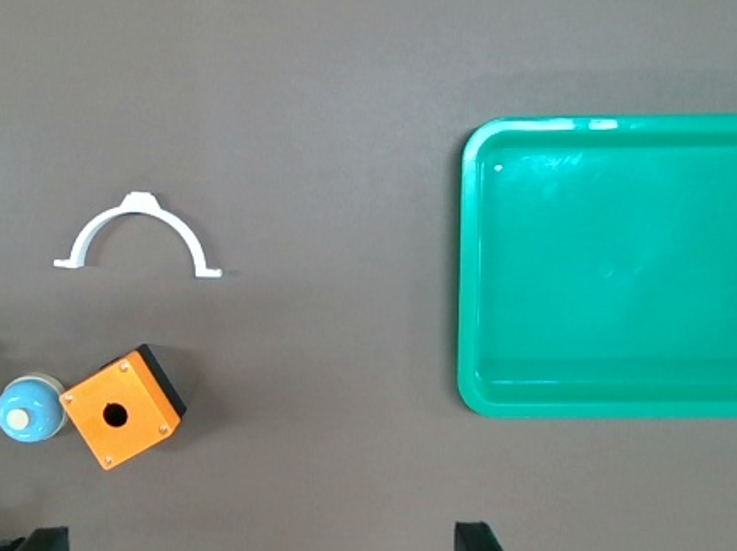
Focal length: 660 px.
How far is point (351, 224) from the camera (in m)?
0.591
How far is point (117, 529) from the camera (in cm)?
64.4
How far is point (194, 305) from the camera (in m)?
0.608
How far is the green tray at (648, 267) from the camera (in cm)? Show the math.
True size ≈ 26.2 cm
Opposite edges: (648, 117), (648, 417)
Apparent size = 417 − 117 = 300 px
Depth = focal length × true size ÷ apparent size = 660 × 26.2 ÷ 300 = 57.6 cm
